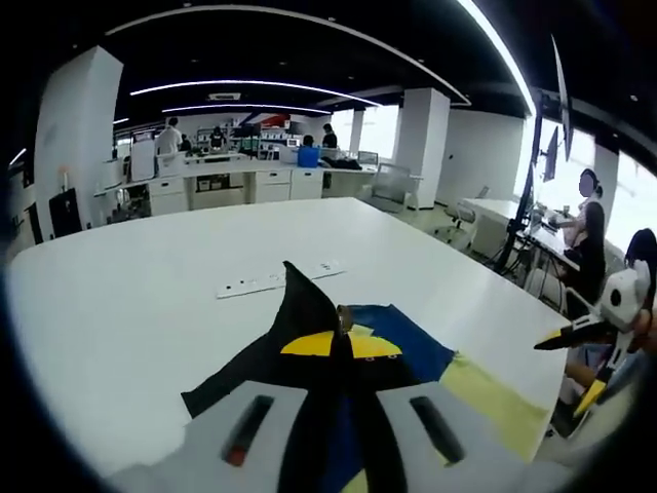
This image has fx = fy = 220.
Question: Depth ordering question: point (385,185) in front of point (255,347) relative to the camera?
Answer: no

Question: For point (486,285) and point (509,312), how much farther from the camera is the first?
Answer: It's 11.2 cm farther away.

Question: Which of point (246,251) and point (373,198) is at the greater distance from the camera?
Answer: Point (373,198) lies farther out.

